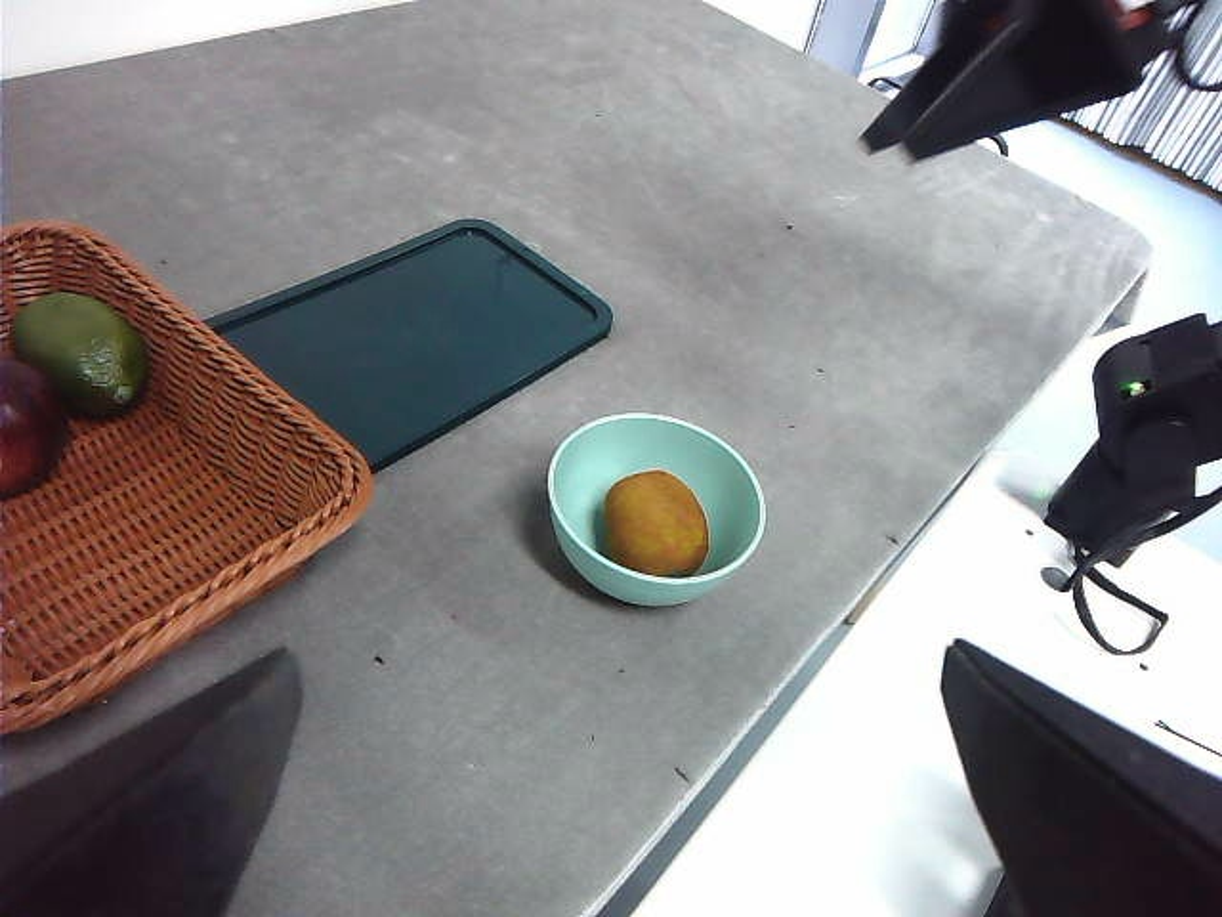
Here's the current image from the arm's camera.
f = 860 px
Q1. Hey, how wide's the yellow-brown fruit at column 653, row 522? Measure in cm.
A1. Probably around 5.7 cm.

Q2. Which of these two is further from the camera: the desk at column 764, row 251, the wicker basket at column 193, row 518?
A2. I'd go with the desk.

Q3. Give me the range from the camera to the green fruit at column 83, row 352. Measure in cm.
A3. It's about 45.0 cm away.

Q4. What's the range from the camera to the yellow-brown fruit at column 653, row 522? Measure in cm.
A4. About 46.4 cm.

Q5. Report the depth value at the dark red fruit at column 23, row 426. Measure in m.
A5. I'd say 0.417 m.

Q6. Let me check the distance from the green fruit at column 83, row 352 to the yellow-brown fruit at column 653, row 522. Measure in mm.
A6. Close to 309 mm.

